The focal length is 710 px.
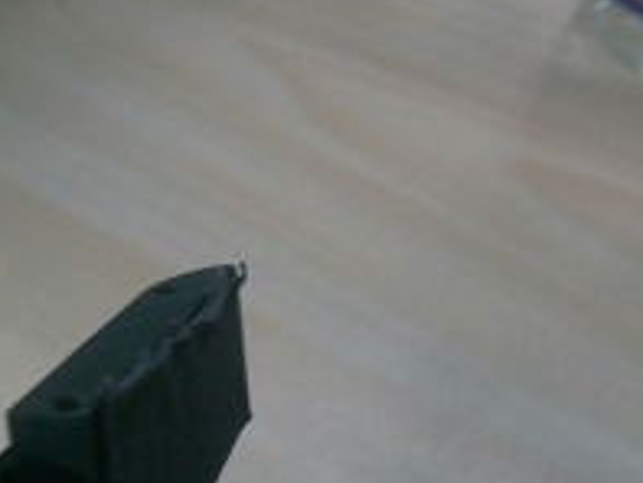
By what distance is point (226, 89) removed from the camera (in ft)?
0.647

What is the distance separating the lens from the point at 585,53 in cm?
19.3

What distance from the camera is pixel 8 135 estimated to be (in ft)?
0.634

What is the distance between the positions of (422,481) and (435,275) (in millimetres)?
45

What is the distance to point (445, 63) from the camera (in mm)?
196

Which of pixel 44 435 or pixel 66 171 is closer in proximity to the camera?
pixel 44 435

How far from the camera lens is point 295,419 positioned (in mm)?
138

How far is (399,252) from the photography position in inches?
6.24

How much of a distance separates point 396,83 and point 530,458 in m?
0.108

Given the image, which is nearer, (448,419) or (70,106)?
(448,419)

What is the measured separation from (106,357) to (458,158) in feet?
0.380

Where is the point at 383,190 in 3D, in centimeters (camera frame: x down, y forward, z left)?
(-1.2, 17.0, -1.5)

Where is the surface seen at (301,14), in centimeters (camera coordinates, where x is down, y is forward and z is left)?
(-6.7, 21.5, 0.5)

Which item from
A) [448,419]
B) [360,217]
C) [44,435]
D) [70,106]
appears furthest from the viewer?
[70,106]

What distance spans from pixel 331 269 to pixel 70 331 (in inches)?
2.14

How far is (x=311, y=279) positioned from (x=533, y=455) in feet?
0.196

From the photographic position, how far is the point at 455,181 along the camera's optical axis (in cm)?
17.0

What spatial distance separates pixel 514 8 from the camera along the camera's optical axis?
8.20 inches

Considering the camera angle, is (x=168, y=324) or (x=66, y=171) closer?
(x=168, y=324)

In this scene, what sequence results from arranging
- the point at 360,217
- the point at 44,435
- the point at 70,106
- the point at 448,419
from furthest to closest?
the point at 70,106, the point at 360,217, the point at 448,419, the point at 44,435

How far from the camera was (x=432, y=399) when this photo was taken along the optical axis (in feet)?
0.448

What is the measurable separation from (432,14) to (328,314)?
107mm

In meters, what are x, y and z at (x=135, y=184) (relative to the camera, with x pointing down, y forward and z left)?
(-0.013, 0.179, 0.043)
